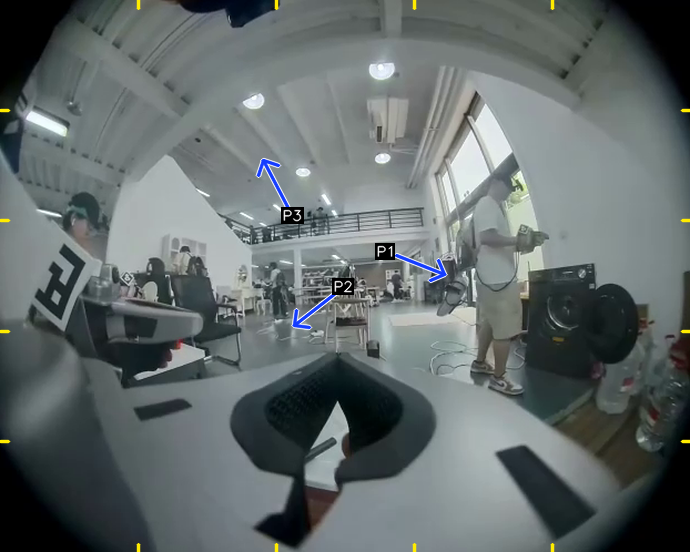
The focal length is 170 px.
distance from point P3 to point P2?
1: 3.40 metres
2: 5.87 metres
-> 2
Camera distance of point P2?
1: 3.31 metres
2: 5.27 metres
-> 1
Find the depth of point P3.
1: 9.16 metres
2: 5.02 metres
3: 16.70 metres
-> 2
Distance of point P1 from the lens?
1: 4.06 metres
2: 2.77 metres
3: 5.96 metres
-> 1
